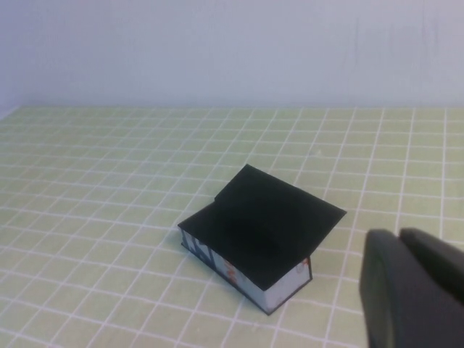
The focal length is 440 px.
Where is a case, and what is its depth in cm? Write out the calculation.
Location: (261, 230)
Edge pixels: (223, 278), (296, 188)
Span in pixels = sqrt((296 - 223)^2 + (278 - 188)^2) = 116 px
True span ≈ 13.8 cm
Distance from the camera = focal length * true span / span in pixels = 440 * 13.8 / 116 = 52.3 cm
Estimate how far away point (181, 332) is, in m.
0.460
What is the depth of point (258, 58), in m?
0.820
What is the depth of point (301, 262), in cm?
46.2
